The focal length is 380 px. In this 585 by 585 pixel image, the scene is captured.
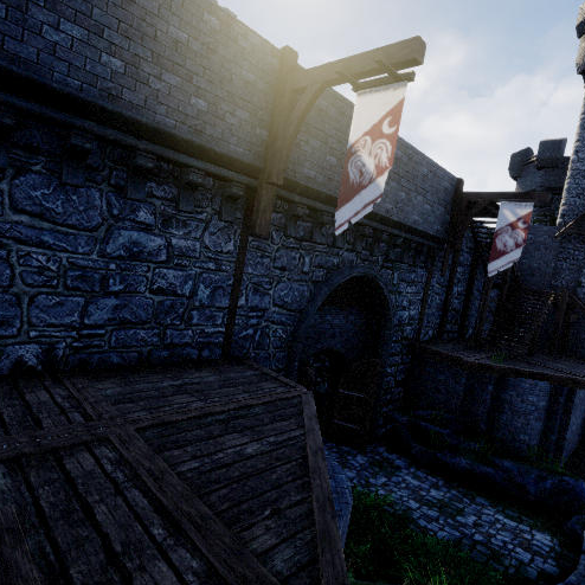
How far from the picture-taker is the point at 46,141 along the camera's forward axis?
19.6 ft

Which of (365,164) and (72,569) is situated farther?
(365,164)

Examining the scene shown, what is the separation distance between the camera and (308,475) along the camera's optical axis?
4.80m

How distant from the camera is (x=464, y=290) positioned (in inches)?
744

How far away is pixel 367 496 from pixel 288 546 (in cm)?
472

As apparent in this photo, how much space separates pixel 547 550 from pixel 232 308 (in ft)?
31.5

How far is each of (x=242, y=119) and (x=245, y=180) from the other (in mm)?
1214

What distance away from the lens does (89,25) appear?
5625mm

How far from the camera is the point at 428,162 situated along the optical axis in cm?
1322

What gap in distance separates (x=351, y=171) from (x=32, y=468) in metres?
6.45

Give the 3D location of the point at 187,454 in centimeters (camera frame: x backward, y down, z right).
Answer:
(-486, 201, -130)

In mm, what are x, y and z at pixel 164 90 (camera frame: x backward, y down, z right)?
(-6529, -3496, -2203)

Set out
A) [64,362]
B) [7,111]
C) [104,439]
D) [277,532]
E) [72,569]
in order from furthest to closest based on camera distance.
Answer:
[64,362], [7,111], [104,439], [277,532], [72,569]

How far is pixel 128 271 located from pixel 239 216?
8.99 feet

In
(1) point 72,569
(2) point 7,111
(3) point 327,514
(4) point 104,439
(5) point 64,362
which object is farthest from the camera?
(5) point 64,362

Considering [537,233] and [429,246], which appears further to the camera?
[537,233]

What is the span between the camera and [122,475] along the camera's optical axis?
166 inches

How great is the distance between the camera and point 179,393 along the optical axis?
6.64 metres

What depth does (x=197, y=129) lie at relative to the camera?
7.07 metres

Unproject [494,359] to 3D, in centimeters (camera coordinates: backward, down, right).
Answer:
(-1518, 269, 824)

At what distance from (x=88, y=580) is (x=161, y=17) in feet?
24.7

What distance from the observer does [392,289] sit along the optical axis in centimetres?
1403

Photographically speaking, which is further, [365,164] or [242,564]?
[365,164]
